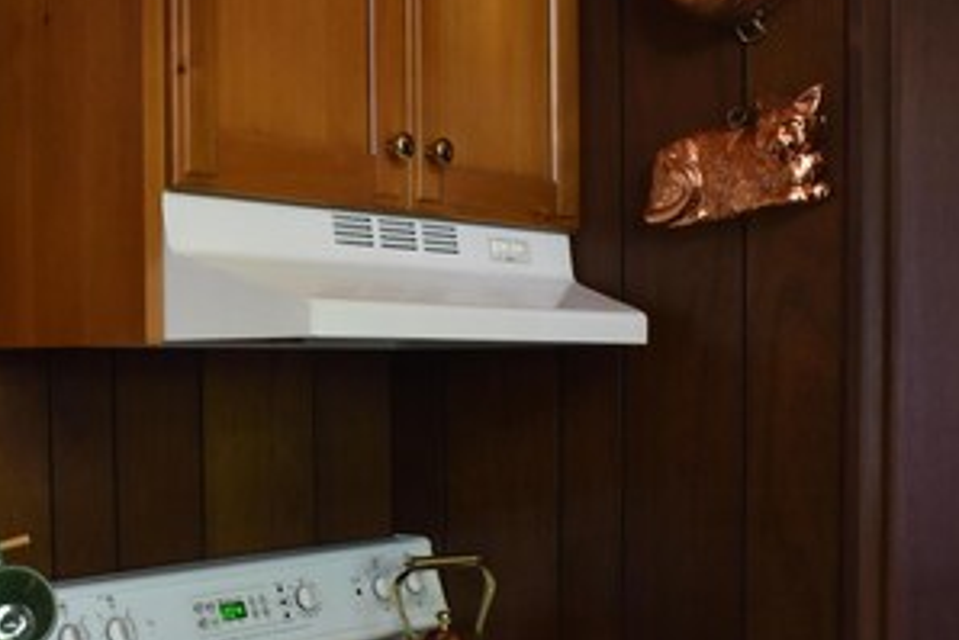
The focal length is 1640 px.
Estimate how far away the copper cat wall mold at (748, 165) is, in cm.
214.6
